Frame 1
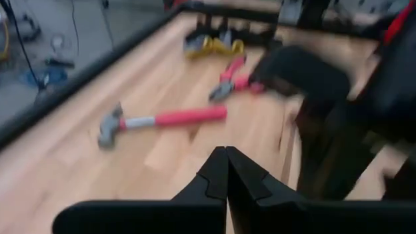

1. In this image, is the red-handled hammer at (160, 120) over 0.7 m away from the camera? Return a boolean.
false
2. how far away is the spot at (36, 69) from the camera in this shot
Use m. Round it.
about 1.9 m
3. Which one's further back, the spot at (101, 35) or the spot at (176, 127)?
the spot at (101, 35)
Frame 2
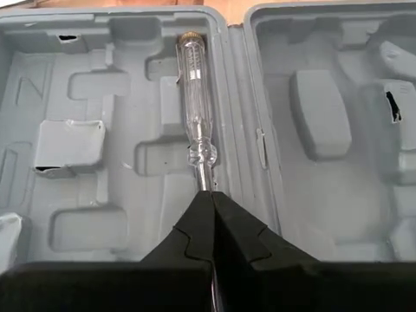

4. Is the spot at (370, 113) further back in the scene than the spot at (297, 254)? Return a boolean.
true
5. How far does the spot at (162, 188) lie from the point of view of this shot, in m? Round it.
about 0.1 m
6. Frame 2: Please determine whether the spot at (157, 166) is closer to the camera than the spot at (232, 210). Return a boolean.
false
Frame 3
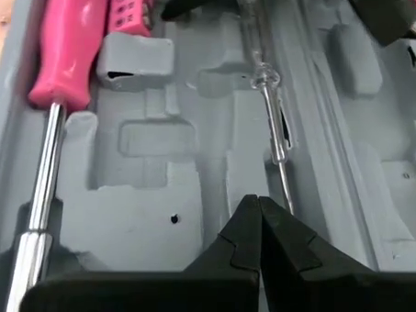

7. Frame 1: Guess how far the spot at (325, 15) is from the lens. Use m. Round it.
about 0.6 m
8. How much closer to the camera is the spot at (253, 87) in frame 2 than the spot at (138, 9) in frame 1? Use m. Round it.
2.9 m
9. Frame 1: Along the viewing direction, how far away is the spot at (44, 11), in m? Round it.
about 2.9 m
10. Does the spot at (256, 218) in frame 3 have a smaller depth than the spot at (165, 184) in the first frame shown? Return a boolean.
true
